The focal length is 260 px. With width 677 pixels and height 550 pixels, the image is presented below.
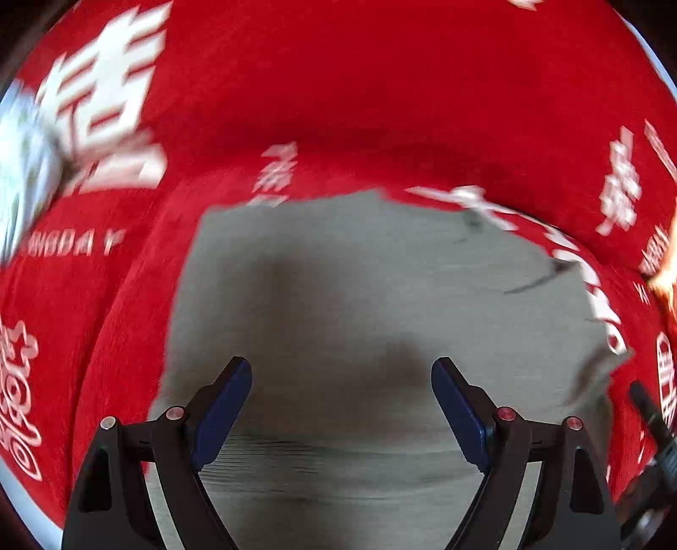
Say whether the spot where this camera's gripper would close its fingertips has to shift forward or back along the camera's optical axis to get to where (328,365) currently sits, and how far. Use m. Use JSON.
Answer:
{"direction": "forward", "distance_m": 0.028}

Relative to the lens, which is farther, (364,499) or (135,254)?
(135,254)

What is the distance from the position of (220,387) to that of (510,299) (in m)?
0.241

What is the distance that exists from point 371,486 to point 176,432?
0.114 metres

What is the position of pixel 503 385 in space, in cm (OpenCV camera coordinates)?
(12.3, 7.3, 16.0)

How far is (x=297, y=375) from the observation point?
0.496 ft

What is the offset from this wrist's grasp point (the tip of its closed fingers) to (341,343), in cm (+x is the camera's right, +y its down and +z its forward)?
(0.0, 0.1, 3.7)

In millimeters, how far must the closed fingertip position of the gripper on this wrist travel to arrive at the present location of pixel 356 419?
45

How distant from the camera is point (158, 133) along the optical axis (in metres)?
0.229

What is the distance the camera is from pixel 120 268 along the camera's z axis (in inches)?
8.22

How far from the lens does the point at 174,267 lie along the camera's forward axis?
195mm

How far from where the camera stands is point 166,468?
0.139ft

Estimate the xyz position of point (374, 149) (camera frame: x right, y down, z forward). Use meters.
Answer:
(0.037, -0.159, 0.266)

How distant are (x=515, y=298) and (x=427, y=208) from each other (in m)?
0.136

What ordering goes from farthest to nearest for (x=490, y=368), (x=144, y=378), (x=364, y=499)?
(x=490, y=368), (x=144, y=378), (x=364, y=499)

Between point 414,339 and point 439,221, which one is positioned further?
point 439,221

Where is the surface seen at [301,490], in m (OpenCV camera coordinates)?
(-0.022, 0.114, 0.114)

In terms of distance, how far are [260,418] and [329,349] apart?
6.2 cm

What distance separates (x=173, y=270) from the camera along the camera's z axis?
19.2 cm

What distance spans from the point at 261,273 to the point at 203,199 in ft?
0.487

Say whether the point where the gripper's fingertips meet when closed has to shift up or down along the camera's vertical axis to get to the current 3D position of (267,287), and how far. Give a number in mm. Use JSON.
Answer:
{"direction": "up", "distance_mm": 35}

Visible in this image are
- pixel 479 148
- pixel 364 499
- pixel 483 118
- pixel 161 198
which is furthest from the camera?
pixel 161 198

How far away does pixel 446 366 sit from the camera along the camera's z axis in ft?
0.348

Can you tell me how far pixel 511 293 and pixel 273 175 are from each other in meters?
0.290

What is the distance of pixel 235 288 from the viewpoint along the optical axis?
17.6 centimetres

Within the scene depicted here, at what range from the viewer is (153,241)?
21.7 centimetres

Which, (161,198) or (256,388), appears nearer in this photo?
(256,388)
